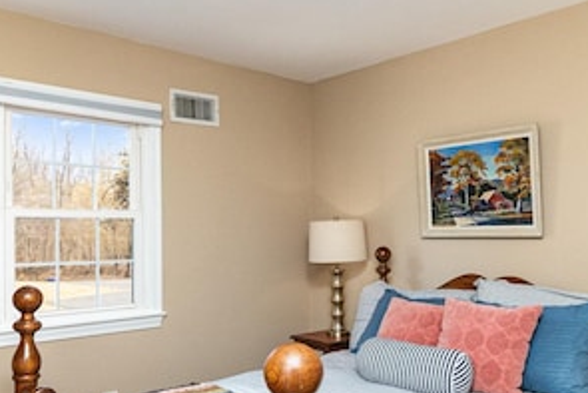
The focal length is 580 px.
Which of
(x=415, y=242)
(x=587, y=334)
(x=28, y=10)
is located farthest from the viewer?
(x=415, y=242)

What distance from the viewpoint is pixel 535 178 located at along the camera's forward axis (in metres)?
2.94

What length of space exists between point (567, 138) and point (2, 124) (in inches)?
111

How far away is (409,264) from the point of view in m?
3.56

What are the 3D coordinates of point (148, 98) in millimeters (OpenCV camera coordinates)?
(-850, -561, 3431)

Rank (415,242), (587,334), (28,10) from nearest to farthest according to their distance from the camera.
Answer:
(587,334), (28,10), (415,242)

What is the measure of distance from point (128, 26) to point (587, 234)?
258cm

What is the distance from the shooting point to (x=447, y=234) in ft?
10.9

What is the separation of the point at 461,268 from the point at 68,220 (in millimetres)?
2240

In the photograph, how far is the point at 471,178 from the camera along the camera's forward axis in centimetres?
322

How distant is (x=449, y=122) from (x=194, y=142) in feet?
5.06

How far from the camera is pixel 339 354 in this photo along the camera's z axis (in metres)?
3.09

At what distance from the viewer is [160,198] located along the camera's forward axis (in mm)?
3426

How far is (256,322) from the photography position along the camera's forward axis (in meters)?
3.82

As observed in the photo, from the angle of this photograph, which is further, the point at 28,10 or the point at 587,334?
the point at 28,10

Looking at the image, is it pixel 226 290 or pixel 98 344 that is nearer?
pixel 98 344

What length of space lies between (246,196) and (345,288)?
94 centimetres

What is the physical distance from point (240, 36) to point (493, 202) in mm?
1680

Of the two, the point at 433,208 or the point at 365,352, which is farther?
the point at 433,208

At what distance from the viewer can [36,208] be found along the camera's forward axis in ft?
10.2

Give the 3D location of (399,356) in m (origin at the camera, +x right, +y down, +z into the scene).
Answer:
(0.45, 0.69, 2.42)

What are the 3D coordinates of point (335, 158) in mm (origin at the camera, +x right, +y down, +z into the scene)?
(296, -255, 4073)

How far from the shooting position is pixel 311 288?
418 centimetres
